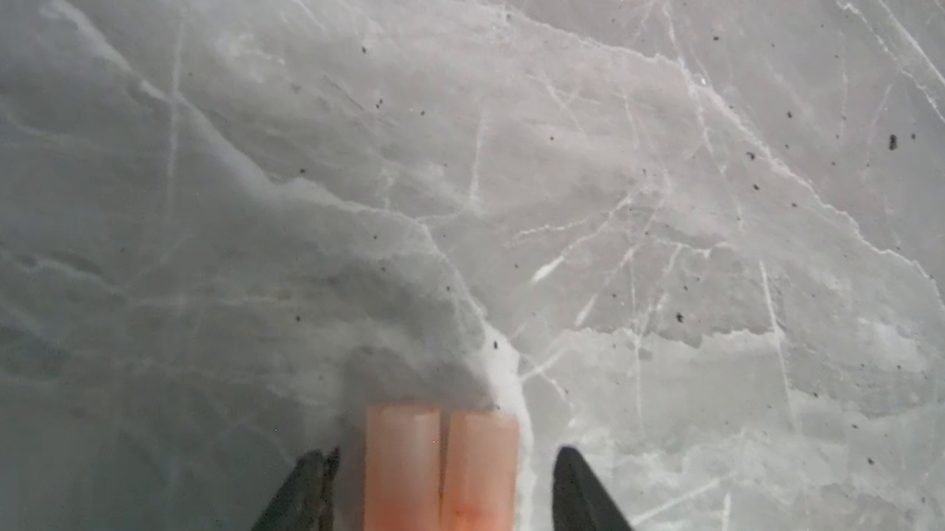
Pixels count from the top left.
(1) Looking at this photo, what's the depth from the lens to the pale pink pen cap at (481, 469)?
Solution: about 10 cm
